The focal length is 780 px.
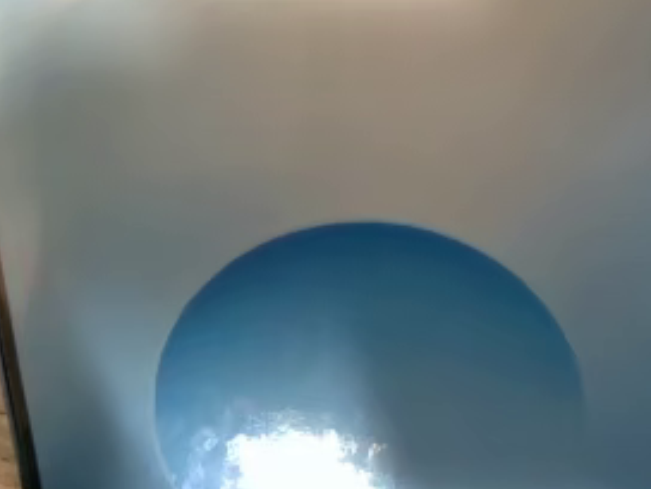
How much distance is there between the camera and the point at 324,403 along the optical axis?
7.3 centimetres

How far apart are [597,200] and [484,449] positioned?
26 millimetres

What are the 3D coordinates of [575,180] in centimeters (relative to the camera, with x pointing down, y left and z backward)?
(-0.5, -2.1, -6.3)

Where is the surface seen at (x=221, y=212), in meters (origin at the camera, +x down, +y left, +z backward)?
(-0.003, 0.009, -0.068)

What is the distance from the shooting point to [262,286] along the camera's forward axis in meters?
0.070

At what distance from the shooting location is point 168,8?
0.063m

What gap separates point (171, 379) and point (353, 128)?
0.097ft

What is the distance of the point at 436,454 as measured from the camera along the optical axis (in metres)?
0.073

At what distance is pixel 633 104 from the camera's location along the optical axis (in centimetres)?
6.1

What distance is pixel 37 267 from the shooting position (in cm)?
7.2

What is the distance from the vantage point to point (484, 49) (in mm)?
61

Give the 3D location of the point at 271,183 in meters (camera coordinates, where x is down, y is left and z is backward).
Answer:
(-0.005, 0.004, -0.067)

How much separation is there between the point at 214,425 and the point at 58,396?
15 mm

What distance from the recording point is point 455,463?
7.4 cm

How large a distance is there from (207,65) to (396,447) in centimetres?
3.9

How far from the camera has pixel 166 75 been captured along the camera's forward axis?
65 mm
